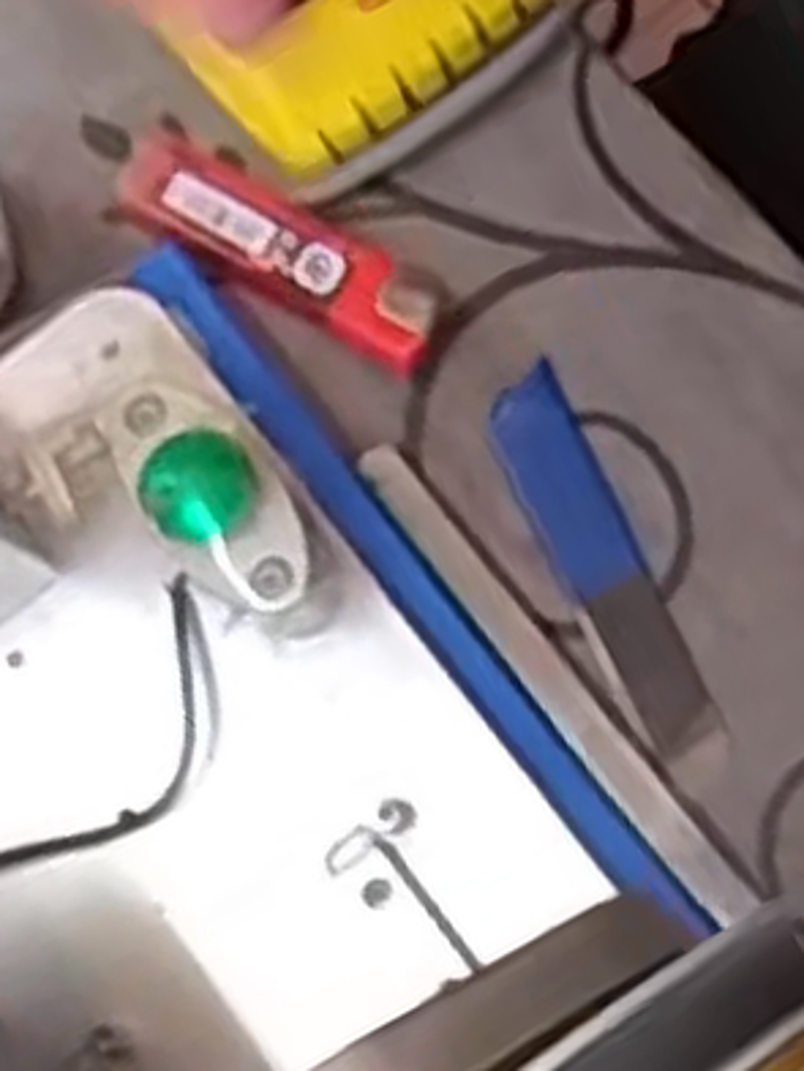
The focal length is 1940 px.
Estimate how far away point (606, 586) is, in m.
0.421
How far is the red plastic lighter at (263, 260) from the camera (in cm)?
43.7
